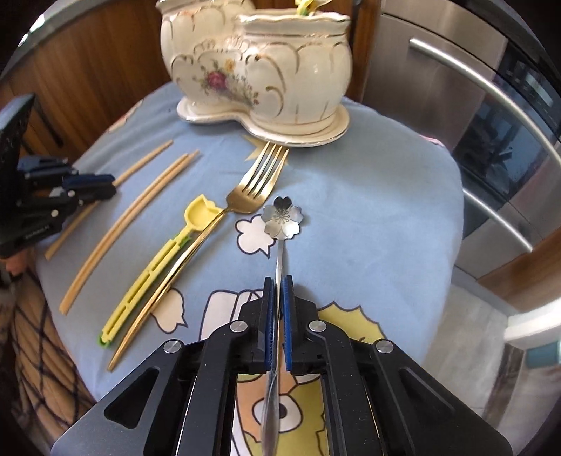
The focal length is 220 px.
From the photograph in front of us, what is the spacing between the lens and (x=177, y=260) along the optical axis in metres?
0.134

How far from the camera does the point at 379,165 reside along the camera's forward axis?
0.563 feet

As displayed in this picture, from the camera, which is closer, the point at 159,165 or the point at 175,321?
the point at 175,321

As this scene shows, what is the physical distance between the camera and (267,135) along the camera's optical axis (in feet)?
0.521

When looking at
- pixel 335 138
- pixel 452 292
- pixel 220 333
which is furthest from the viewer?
pixel 452 292

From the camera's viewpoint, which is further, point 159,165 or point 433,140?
point 433,140

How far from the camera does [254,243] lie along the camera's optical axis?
5.58 inches

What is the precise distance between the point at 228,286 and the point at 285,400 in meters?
0.079

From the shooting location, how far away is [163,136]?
7.70 inches

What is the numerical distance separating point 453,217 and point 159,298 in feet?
0.797

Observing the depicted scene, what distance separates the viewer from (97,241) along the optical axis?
14.0 cm

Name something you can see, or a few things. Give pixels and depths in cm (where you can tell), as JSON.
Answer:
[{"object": "polished gold fork", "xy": [245, 189], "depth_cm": 16.1}, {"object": "stainless steel oven", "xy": [473, 105]}, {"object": "yellow plastic spoon", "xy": [157, 266], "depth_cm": 12.6}, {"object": "light blue cartoon-print cloth", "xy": [368, 210], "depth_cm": 15.2}, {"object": "silver spoon", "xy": [282, 219], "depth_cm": 14.8}]

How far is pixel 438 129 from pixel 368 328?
379 millimetres

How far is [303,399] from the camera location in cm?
9.6

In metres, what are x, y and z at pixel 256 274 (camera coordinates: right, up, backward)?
(-0.015, -0.026, -0.132)

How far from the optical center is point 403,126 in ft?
0.660

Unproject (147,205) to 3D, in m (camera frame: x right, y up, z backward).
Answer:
(-0.112, 0.022, -0.156)

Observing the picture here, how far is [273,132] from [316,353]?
154 mm
